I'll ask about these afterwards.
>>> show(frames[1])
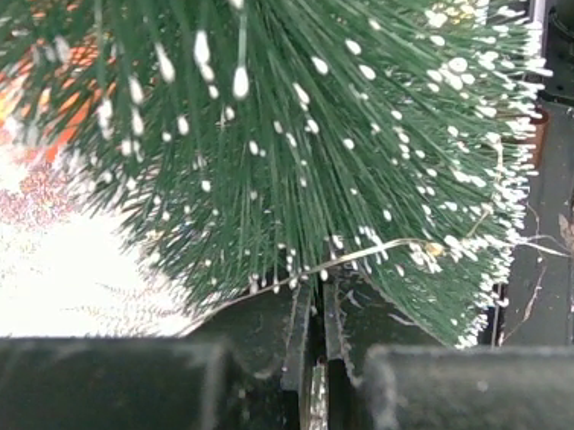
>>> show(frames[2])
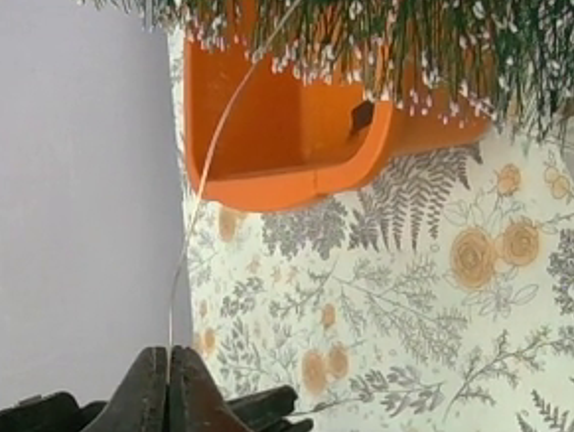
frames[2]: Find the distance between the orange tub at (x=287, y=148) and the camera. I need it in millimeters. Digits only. 675
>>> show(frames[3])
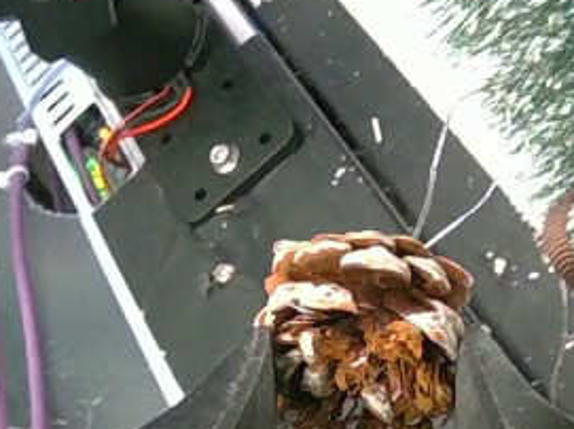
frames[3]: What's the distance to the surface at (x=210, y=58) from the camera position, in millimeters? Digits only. 422
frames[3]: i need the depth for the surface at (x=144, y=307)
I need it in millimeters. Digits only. 394
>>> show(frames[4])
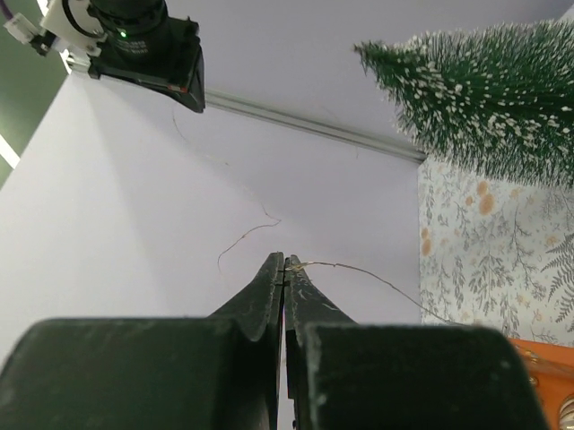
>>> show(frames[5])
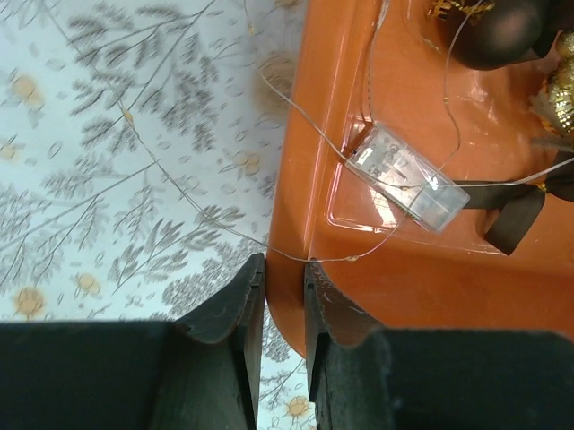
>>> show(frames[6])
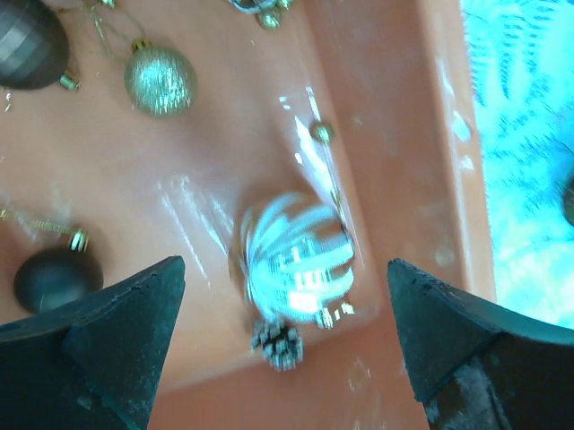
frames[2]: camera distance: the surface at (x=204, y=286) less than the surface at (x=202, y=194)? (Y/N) N
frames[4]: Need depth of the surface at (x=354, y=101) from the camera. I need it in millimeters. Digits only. 845
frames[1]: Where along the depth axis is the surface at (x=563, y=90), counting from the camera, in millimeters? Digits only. 481
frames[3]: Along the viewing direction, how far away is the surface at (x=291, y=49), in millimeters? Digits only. 416
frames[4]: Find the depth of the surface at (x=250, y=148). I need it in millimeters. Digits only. 872
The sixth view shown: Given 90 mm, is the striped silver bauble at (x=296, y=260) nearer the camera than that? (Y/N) N
